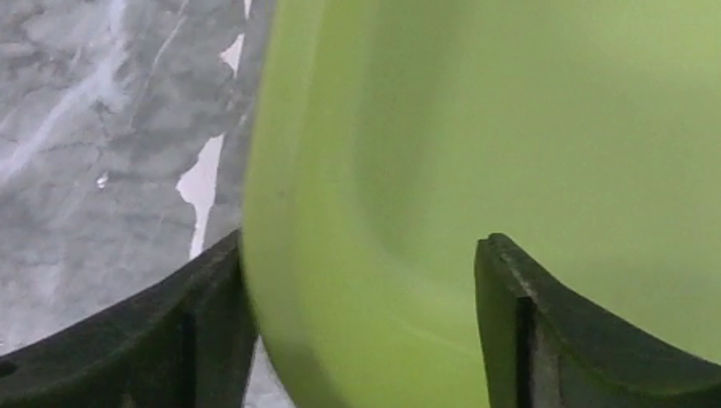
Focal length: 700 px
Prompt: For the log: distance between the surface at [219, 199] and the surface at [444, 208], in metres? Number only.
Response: 0.066

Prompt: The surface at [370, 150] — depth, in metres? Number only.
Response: 0.202

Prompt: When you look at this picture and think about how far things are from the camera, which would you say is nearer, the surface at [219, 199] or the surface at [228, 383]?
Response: surface at [228, 383]

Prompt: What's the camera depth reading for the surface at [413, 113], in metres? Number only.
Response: 0.202

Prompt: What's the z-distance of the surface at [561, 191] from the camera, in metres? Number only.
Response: 0.212

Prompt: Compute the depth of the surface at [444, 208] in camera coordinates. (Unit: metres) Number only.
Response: 0.207

